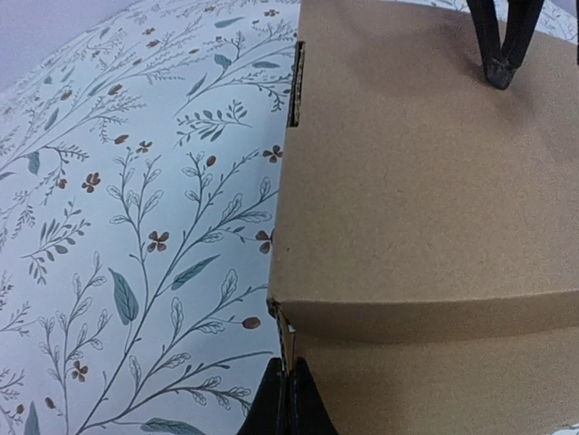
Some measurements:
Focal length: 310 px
Looking through the wrist camera, the vertical separation between the gripper's forward line and the box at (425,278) is 38 millimeters up.
Centering the tool tip on the box calls for a sideways translation of 38 millimeters to the right.
